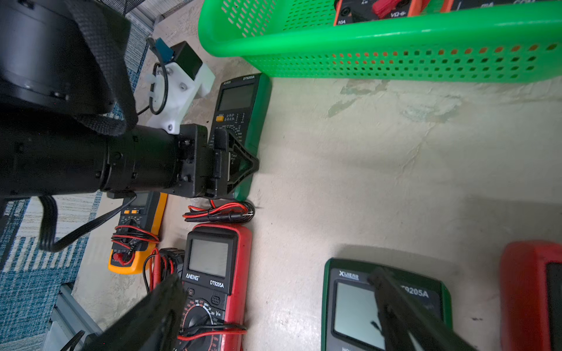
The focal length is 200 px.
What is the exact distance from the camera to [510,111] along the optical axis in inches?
6.25

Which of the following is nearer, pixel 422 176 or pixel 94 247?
pixel 422 176

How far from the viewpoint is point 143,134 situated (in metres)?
0.164

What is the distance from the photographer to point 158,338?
3.16 inches

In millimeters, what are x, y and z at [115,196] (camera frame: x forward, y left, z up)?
(164, 135, -17)

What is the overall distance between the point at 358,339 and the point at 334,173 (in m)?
0.136

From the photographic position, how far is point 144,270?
0.872 feet

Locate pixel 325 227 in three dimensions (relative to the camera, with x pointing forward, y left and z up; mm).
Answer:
(210, -50, -53)

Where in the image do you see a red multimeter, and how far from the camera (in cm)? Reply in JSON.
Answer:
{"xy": [219, 273], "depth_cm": 22.3}

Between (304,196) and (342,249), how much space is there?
0.213 feet

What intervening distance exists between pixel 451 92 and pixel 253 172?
0.219m

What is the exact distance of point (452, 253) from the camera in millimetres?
156

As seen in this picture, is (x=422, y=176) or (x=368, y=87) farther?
(x=368, y=87)

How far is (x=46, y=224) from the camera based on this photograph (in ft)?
0.428

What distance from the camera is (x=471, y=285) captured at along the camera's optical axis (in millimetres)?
147

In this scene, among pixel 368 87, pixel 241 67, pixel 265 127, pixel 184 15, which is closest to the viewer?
pixel 368 87

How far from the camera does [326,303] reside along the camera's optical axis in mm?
168

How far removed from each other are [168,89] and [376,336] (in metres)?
0.281

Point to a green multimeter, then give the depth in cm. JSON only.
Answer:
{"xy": [243, 100], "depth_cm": 28.1}

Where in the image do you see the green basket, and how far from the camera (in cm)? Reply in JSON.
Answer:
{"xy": [365, 33], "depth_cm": 13.0}
